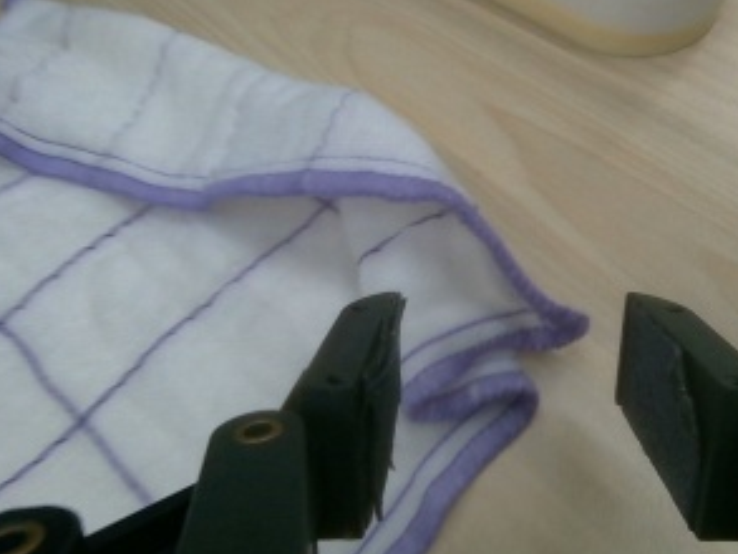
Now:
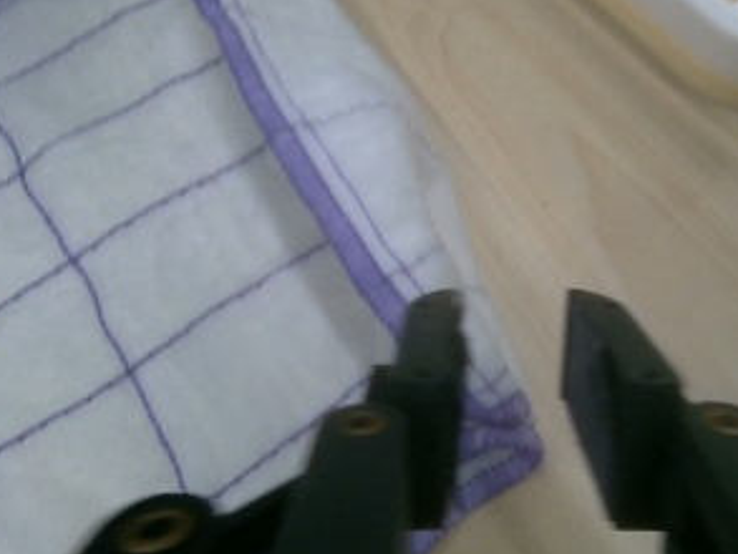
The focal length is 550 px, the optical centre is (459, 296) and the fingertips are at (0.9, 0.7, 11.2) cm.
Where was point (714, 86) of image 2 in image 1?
[606, 40]
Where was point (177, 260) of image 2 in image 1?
[115, 300]
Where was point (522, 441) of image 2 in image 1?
[517, 387]
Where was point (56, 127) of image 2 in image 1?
out of view
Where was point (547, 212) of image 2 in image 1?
[484, 179]
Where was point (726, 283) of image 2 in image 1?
[665, 204]
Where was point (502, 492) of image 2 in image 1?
[504, 447]
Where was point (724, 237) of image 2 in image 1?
[651, 166]
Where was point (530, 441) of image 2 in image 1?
[524, 385]
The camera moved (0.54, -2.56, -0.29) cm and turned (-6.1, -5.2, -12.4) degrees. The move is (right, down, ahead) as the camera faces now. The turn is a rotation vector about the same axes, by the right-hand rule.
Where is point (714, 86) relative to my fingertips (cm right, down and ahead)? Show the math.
In image 1: (606, 40)
Lens distortion: small
Without the rotation = (606, 40) rotated by (6.1, 5.2, 12.4) degrees = (734, 2)
Parallax in y = 2 - 86 = -84 px
Pixels from centre = 2 - 296 = -294 px
Depth = (focal length × move down - pixels from centre × move ahead) / parallax = (550 × (-2.56) - (-294) × (-0.29)) / (-84) = (-1408 - 85.26) / (-84) = -1493.26 / (-84) = 17.8 cm
Right of the camera = (x - centre x) × depth / focal length = (714 - 459) × 17.8 / 550 = 8.3 cm
Down from the camera = (y - centre y) × depth / focal length = (86 - 296) × 17.8 / 550 = -6.8 cm
Offset = (right, down, depth) - fingertips = (8.3, -6.8, 17.8) - (0.9, 0.7, 11.2) = (7.4, -7.5, 6.6) cm
Would closing now pinch that exact spot? no
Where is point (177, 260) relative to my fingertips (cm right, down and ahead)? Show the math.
In image 1: (115, 300)
Lens distortion: small
Without the rotation = (115, 300) rotated by (6.1, 5.2, 12.4) degrees = (190, 177)
Parallax in y = 177 - 260 = -83 px
Pixels from centre = 177 - 296 = -119 px
Depth = (focal length × move down - pixels from centre × move ahead) / parallax = (550 × (-2.56) - (-119) × (-0.29)) / (-83) = (-1408 - 34.51) / (-83) = -1442.51 / (-83) = 17.4 cm
Right of the camera = (x - centre x) × depth / focal length = (177 - 459) × 17.4 / 550 = -8.9 cm
Down from the camera = (y - centre y) × depth / focal length = (260 - 296) × 17.4 / 550 = -1.1 cm
Offset = (right, down, depth) - fingertips = (-8.9, -1.1, 17.4) - (0.9, 0.7, 11.2) = (-9.8, -1.8, 6.2) cm
Would closing now pinch that exact spot? no
